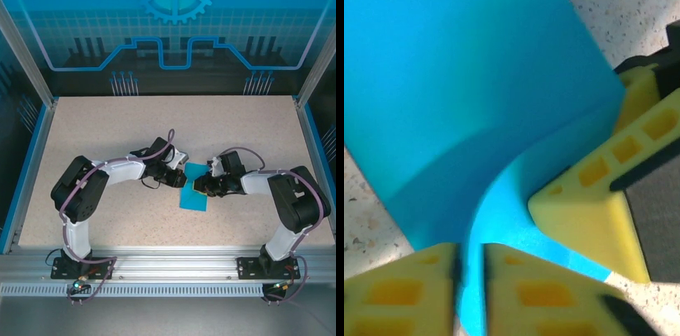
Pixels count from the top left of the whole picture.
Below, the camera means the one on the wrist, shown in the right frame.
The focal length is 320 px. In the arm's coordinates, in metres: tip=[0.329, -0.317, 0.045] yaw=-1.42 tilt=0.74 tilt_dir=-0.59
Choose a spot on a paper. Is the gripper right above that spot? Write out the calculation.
Paper: at (424, 67)
Going straight down, the gripper lands at: (428, 237)
Gap right in the picture ≈ -0.004 m
Gap up in the picture ≈ 0.062 m
Picture right, in the arm's axes = (cos(yaw), sin(yaw)) = (cos(-1.42), sin(-1.42)) = (0.150, -0.989)
Picture up, in the arm's axes = (-sin(yaw), cos(yaw)) = (0.989, 0.150)
Move = gap right × picture right + gap up × picture up = -0.004 × (0.150, -0.989) + 0.062 × (0.989, 0.150) = (0.061, 0.013) m
Goal = tip + move = (0.329, -0.317) + (0.061, 0.013) = (0.390, -0.304) m
Distance to move = √(0.061² + 0.013²) = 0.062 m
Lined up (within 0.02 m)? 0.062 ≥ 0.02, so no
